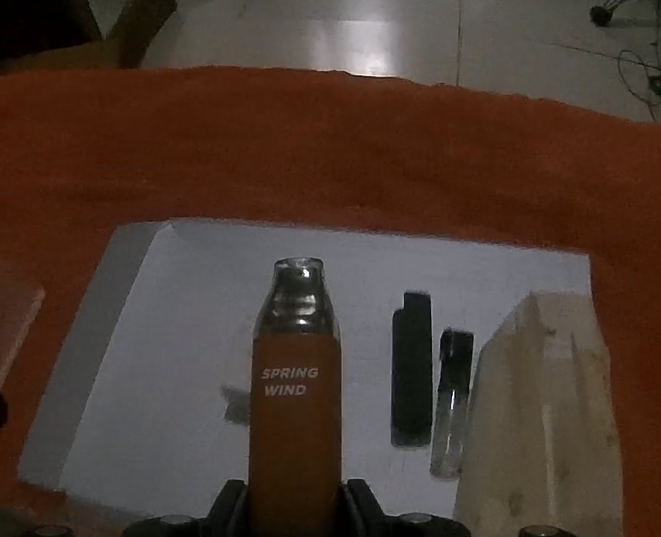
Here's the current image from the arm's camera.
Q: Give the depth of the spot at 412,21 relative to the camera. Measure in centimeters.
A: 140.1 centimeters
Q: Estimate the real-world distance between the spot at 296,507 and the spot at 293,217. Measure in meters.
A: 0.356 meters
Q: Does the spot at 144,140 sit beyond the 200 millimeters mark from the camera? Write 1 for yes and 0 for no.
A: 1
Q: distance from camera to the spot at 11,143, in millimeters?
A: 555 millimeters
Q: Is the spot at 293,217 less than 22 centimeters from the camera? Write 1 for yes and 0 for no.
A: 0
